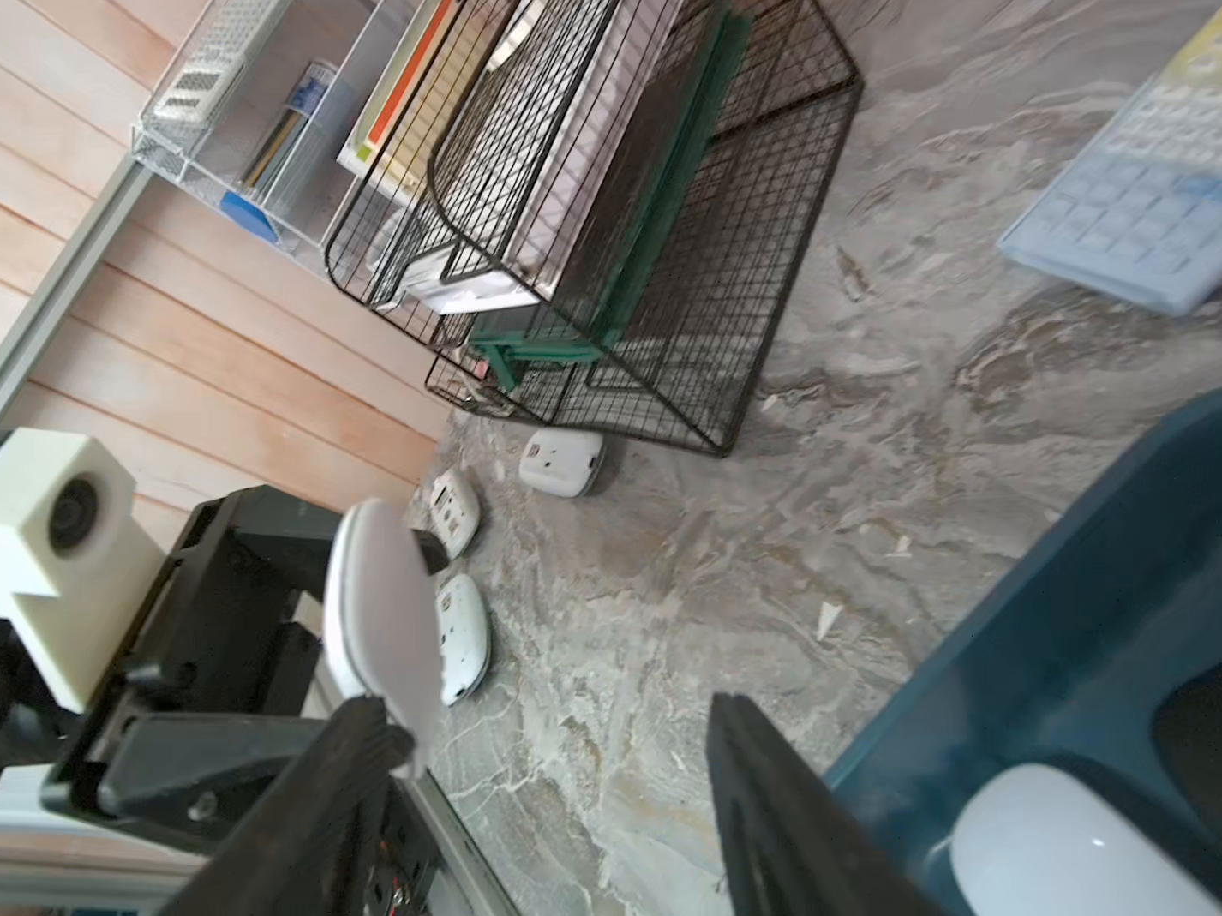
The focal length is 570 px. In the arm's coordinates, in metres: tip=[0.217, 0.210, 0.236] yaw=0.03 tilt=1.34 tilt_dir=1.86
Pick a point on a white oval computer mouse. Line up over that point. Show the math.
White oval computer mouse: at (1050, 855)
Going straight down, the gripper lands at: (1006, 859)
Offset right in the image ≈ 0.013 m
Offset up in the image ≈ 0.001 m
Image right, in the arm's axes = (cos(yaw), sin(yaw)) = (cos(0.03), sin(0.03)) = (1.000, 0.030)
Image up, in the arm's axes = (-sin(yaw), cos(yaw)) = (-0.030, 1.000)
Move = offset right × image right + offset up × image up = 0.013 × (1.000, 0.030) + 0.001 × (-0.030, 1.000) = (0.013, 0.001) m
Goal = tip + move = (0.217, 0.210) + (0.013, 0.001) = (0.230, 0.211) m
Length of the move = √(0.013² + 0.001²) = 0.013 m
Already lined up (within 0.02 m)? 0.013 < 0.02, so yes
